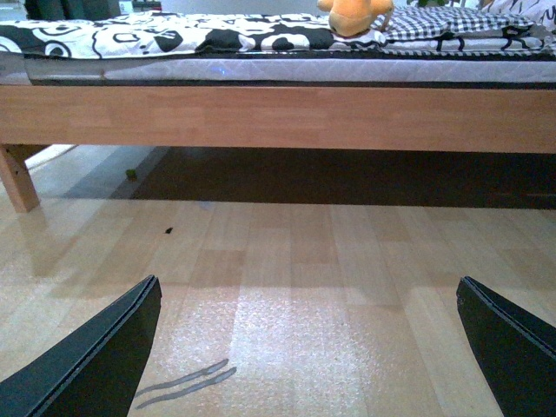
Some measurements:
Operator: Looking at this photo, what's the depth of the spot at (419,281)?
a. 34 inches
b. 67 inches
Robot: a.
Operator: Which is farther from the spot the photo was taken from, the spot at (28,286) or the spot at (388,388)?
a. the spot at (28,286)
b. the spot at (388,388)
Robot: a.
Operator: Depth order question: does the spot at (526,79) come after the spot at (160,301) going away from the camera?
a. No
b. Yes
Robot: b.
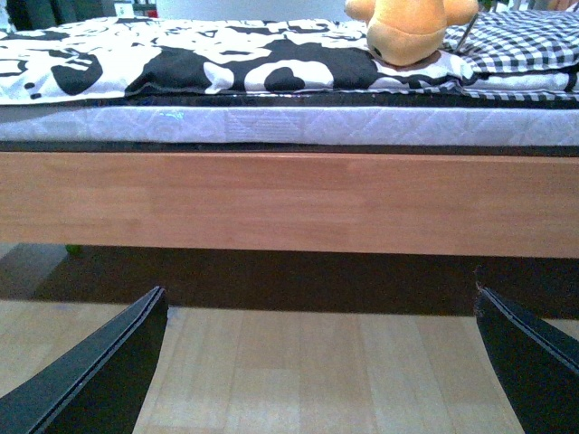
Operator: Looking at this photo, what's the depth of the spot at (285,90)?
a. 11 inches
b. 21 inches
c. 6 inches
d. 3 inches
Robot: b.
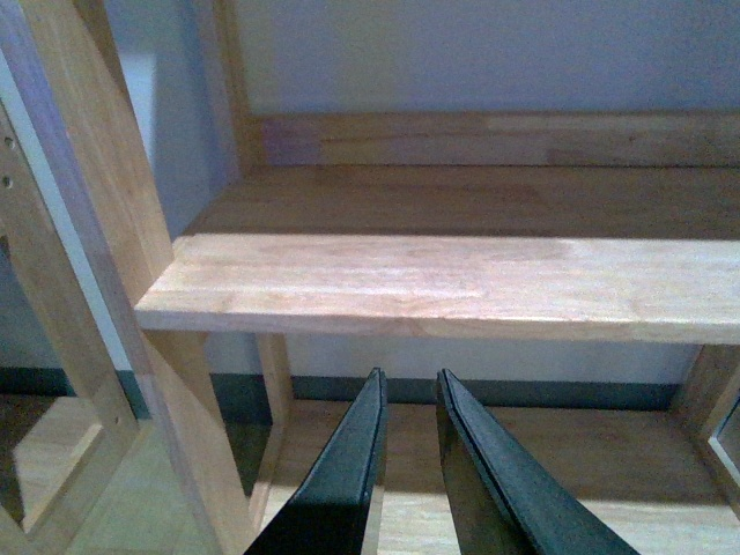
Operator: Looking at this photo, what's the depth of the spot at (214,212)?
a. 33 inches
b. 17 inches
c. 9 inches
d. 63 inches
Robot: b.
